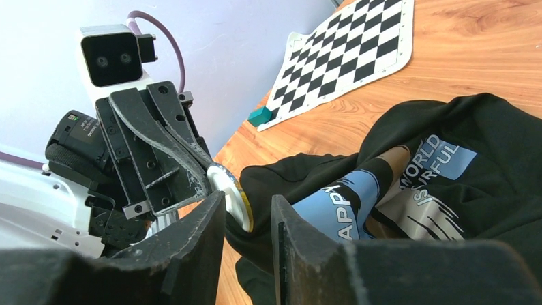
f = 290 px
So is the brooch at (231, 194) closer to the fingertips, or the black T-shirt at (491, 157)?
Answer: Looks like the brooch.
